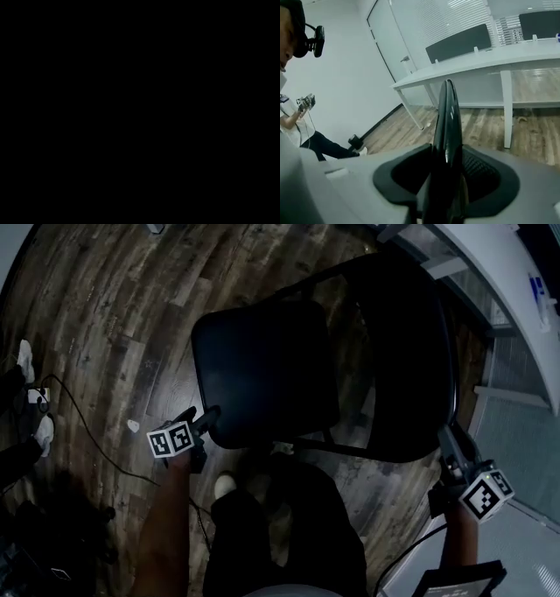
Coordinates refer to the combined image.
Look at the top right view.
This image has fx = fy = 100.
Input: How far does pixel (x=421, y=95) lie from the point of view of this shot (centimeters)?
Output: 194.4 centimeters
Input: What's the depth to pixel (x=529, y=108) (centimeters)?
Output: 65.4 centimeters
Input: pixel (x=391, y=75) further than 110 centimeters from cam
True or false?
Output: true
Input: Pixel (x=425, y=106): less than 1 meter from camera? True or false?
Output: false
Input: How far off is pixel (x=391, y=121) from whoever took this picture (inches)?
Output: 89.0 inches
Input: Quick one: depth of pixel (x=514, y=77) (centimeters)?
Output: 63.6 centimeters
